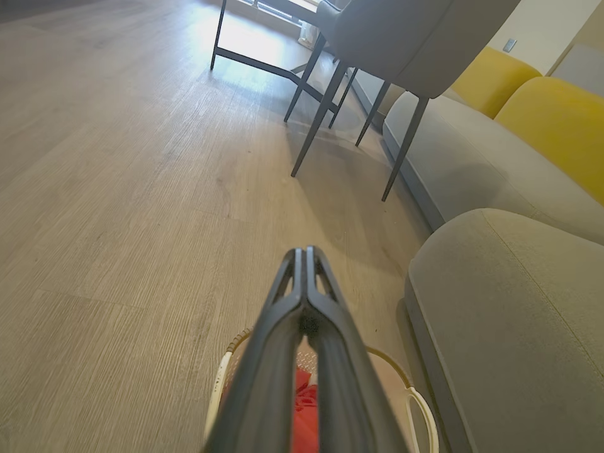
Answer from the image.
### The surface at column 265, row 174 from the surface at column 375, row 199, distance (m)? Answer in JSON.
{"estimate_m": 0.442}

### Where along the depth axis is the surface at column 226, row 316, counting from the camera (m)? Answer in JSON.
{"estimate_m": 0.615}

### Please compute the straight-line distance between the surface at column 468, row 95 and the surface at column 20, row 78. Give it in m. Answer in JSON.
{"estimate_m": 2.269}

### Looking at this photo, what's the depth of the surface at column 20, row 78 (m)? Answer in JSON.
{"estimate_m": 0.967}

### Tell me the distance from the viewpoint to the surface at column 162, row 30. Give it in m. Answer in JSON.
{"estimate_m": 1.827}

